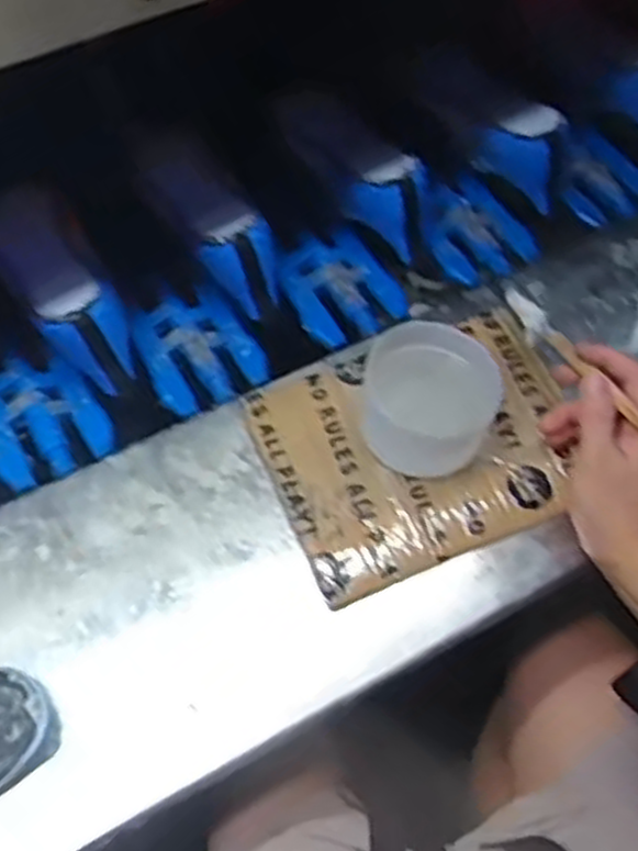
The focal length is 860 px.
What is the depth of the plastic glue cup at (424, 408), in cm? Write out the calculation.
Endpoints: (432, 321), (432, 478)
Real size ≈ 11.4 cm
Size in pixels = 478 - 321 = 157 px
Depth = focal length · real size / size in pixels = 860 · 11.4 / 157 = 62.4 cm
